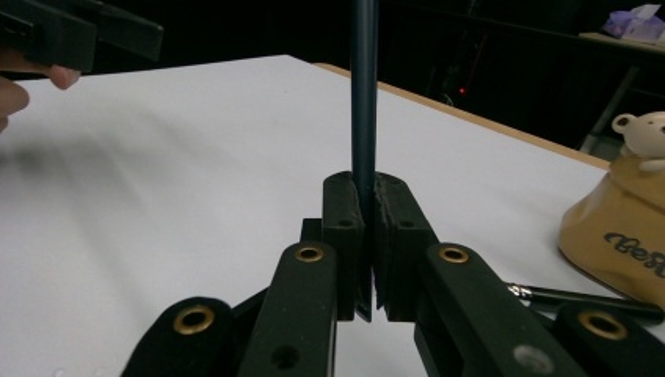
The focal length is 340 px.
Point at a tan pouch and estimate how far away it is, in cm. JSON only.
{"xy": [612, 225], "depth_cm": 19.2}
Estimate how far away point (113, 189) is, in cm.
24.0
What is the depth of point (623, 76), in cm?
126.6
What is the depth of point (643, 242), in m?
0.181
